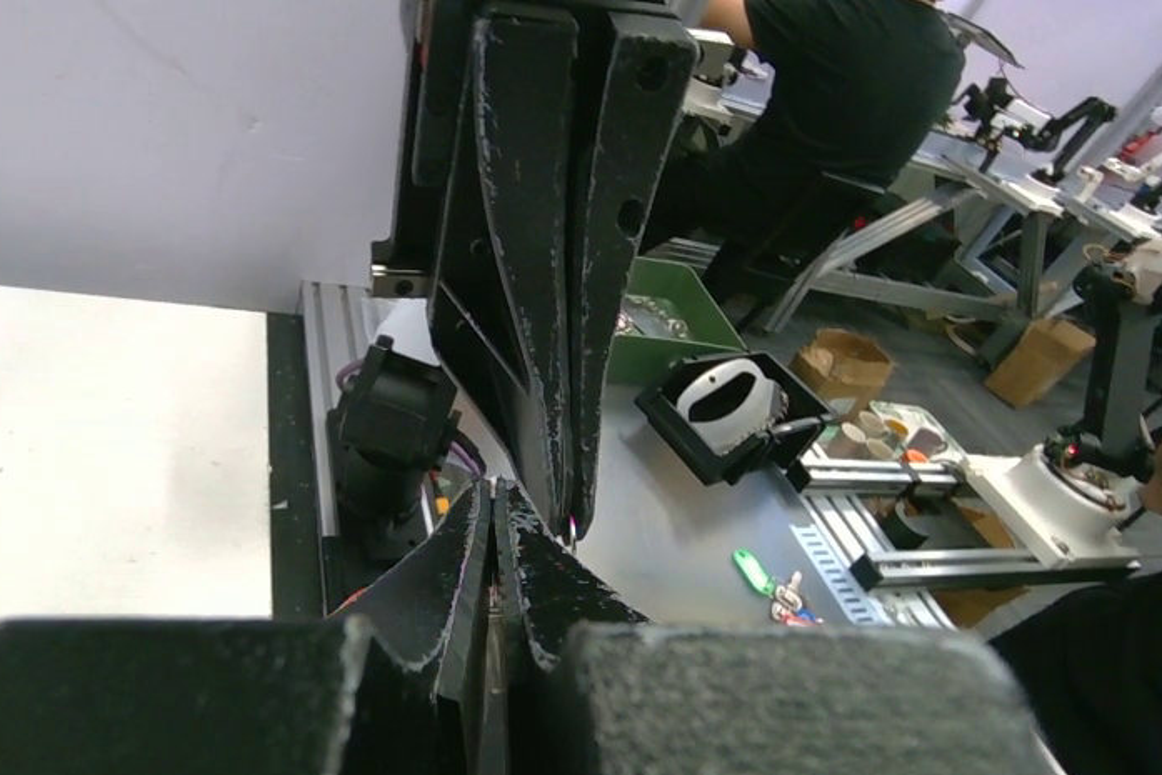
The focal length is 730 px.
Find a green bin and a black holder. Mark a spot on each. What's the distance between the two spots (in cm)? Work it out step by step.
Green bin: at (664, 282), depth: about 98.0 cm
Black holder: at (777, 445), depth: about 75.3 cm
Difference across the image: about 22.0 cm
Depth difference = 98.0 - 75.3 = 22.7 cm
Straight-line distance = sqrt(difference across the image^2 + depth difference^2) = sqrt(22.0^2 + 22.7^2) = 31.6 cm
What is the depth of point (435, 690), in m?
0.04
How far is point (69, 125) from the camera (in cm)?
62.2
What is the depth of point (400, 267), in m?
0.23
